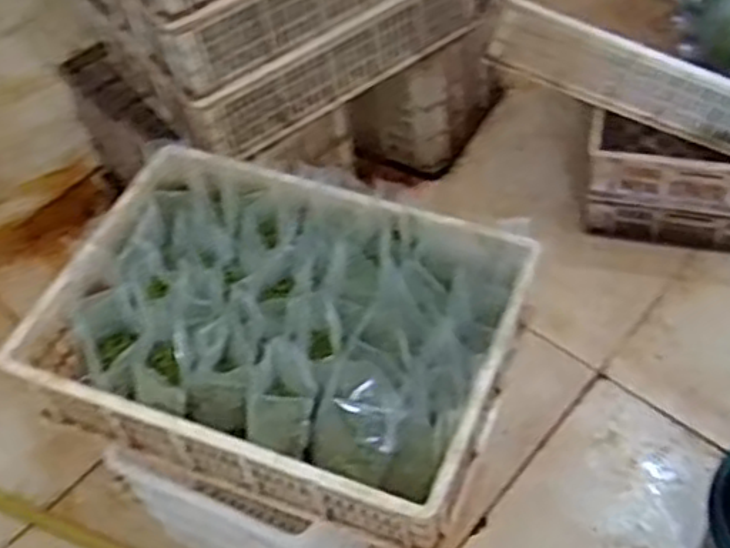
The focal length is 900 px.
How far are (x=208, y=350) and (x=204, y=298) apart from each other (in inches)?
2.74

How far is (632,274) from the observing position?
5.876 ft

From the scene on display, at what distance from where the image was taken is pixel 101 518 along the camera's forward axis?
1.623 m

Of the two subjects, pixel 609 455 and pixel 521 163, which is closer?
pixel 609 455

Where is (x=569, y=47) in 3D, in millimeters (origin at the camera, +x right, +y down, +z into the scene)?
(368, -406, 1588)

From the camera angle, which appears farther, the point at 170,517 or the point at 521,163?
the point at 521,163

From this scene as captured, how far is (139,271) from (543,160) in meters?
0.996

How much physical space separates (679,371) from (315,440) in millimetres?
827

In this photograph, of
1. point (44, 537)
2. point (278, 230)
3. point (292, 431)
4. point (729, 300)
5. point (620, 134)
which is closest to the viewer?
point (292, 431)

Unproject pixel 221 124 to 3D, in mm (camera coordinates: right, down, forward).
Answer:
(-237, -250, 1526)

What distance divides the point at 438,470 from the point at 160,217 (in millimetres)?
544

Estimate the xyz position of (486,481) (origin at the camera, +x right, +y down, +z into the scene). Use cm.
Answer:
(20.7, 34.8, 151.5)

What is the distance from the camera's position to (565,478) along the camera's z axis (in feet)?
4.981

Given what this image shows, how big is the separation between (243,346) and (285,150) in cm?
58.4

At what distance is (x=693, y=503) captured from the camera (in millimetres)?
1514

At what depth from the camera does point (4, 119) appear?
2135 mm

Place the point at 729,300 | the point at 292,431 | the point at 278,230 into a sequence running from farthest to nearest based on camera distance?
the point at 729,300
the point at 278,230
the point at 292,431

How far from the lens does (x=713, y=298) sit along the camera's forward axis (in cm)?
167.9

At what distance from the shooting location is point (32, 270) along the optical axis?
6.410 feet

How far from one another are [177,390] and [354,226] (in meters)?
0.329

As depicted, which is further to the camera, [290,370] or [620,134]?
[620,134]

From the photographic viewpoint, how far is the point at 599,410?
5.226 feet

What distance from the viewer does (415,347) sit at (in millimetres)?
1174
